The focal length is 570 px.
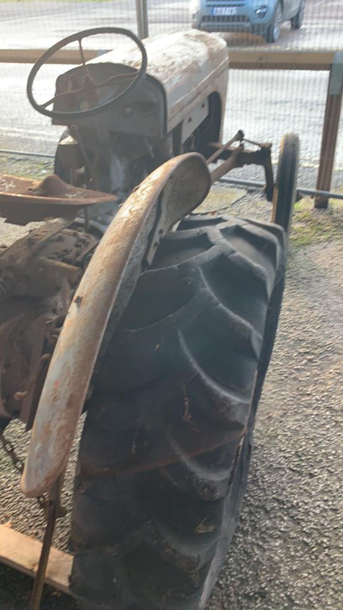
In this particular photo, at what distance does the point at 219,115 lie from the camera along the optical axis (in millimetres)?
2871

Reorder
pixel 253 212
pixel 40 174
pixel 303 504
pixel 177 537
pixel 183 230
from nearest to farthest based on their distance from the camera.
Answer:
pixel 177 537
pixel 183 230
pixel 303 504
pixel 253 212
pixel 40 174

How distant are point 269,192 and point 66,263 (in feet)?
6.49

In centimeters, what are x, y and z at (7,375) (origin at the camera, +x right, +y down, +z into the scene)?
(-38, 16, 130)

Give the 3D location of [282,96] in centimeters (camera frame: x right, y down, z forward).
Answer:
(128, -241, 656)

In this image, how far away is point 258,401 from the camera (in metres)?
1.97

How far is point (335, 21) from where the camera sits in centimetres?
504

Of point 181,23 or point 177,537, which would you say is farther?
point 181,23

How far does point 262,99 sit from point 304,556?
5.77 m

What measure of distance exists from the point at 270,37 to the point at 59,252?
4775mm

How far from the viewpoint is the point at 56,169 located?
259 cm

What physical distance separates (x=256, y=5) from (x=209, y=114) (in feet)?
10.5

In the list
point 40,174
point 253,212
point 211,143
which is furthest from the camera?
point 40,174

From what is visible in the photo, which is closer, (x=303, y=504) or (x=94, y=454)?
(x=94, y=454)

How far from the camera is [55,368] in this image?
917 millimetres

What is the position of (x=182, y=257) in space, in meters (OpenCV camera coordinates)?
(0.03, -0.11, 1.27)

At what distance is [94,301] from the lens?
3.05 feet

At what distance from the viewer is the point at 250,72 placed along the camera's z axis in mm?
6816

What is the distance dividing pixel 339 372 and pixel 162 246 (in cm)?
128

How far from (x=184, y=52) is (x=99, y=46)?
4.24 meters

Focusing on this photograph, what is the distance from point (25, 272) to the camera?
1.36 metres

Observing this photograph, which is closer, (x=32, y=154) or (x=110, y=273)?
(x=110, y=273)

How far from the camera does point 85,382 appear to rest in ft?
2.91
